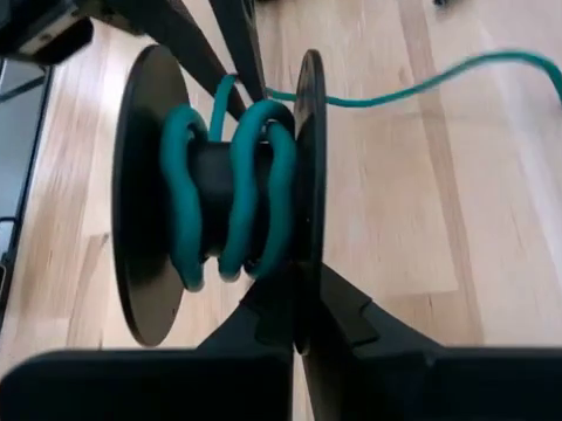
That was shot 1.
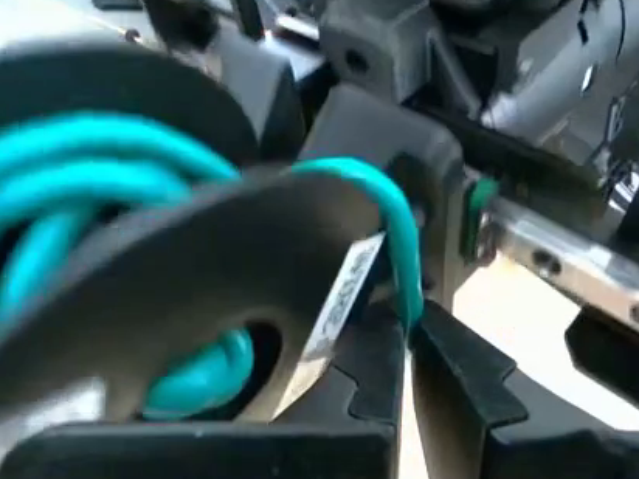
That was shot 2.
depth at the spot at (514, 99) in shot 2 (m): 0.114
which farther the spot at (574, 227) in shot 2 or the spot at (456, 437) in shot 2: spot at (574, 227) in shot 2
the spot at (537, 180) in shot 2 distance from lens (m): 0.102
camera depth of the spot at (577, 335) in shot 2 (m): 0.109
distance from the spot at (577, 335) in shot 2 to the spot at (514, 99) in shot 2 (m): 0.056
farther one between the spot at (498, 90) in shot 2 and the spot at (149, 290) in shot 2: spot at (498, 90) in shot 2
